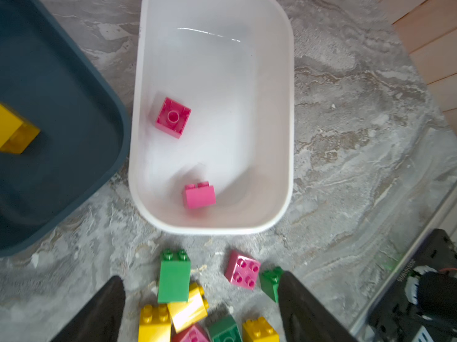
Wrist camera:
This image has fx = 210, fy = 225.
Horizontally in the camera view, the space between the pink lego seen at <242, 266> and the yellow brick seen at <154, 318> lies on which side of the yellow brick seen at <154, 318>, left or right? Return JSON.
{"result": "right"}
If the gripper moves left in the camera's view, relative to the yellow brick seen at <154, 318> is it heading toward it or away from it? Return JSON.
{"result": "toward it"}
